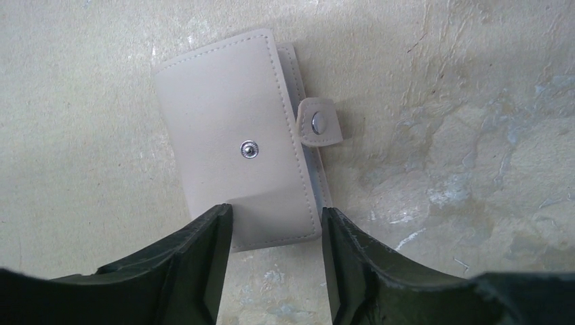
Prompt: If you measured from the camera, would the spot at (112, 155) or the spot at (486, 33) be closer?
a. the spot at (112, 155)
b. the spot at (486, 33)
Response: b.

Prompt: Say how much deeper the spot at (348, 242) sits than the spot at (411, 270).
a. 5 millimetres
b. 2 millimetres
c. 23 millimetres
d. 11 millimetres
Response: c.

Prompt: What depth would a depth sensor at the camera report for the spot at (521, 212)?
a. 166 millimetres
b. 281 millimetres
Response: a.

Prompt: Based on this photo, what's the distance between the spot at (81, 117) and the spot at (521, 212)?
a. 166 millimetres
b. 269 millimetres
Response: b.

Prompt: Is the spot at (81, 117) nearer the camera than the spot at (121, 267), or is it the reverse?
a. the spot at (81, 117)
b. the spot at (121, 267)
Response: b.

